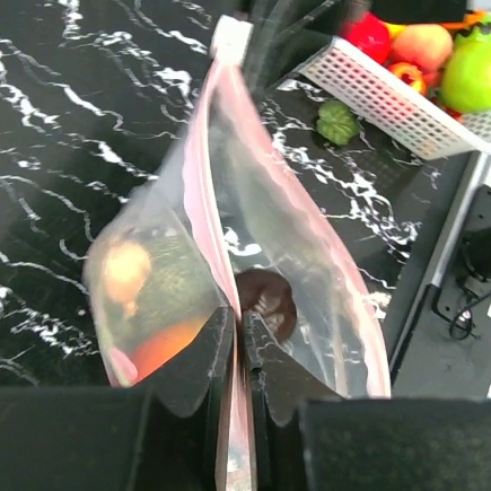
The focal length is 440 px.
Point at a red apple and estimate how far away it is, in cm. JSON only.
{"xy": [424, 45], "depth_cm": 52.1}
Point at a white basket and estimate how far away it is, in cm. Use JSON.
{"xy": [353, 78], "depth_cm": 49.6}
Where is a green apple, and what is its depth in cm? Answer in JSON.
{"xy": [480, 73], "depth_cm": 49.7}
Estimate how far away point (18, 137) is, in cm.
44.6
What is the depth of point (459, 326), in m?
0.529
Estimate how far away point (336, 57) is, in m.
0.477
